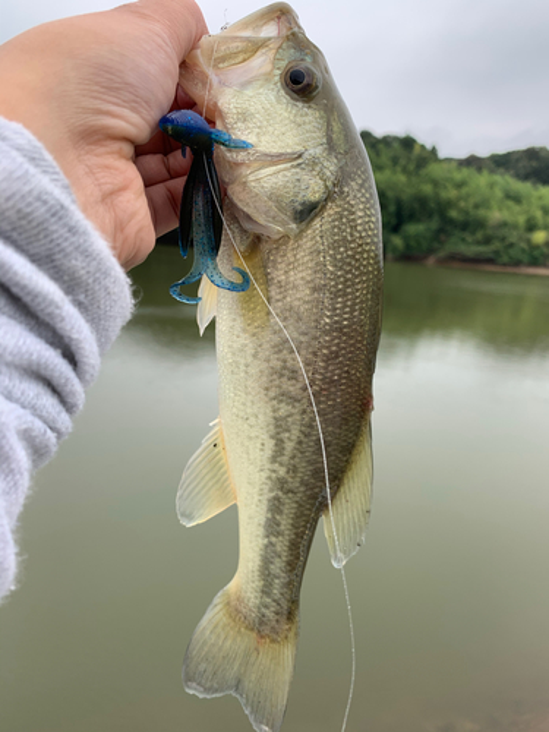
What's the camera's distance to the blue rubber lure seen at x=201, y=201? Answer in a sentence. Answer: Looking through the camera, the blue rubber lure seen at x=201, y=201 is about 23.9 centimetres away.
